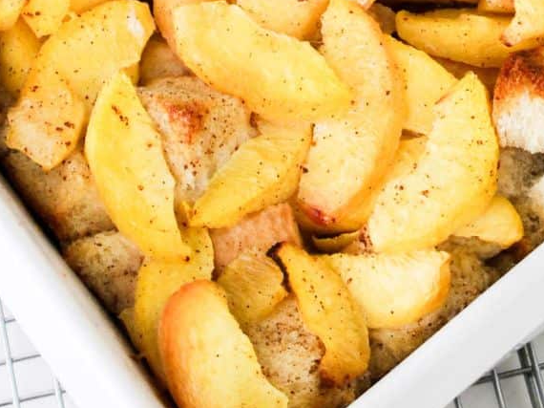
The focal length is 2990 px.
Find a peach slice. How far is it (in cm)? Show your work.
Location: (355, 129)
Opposite edges: (338, 230), (367, 11)
Apparent span = sqrt((367 - 338)^2 + (230 - 11)^2) = 221 px
Real span: about 6.1 cm
Distance from the camera = focal length * real span / apparent span = 2990 * 6.1 / 221 = 82.5 cm
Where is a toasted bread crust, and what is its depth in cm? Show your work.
Location: (196, 131)
Opposite edges: (179, 77), (209, 182)
Apparent span = sqrt((209 - 179)^2 + (182 - 77)^2) = 109 px
Real span: about 3.0 cm
Distance from the camera = focal length * real span / apparent span = 2990 * 3.0 / 109 = 82.3 cm
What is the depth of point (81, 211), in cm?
83.3
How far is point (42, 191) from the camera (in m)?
0.835
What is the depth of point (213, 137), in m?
0.827
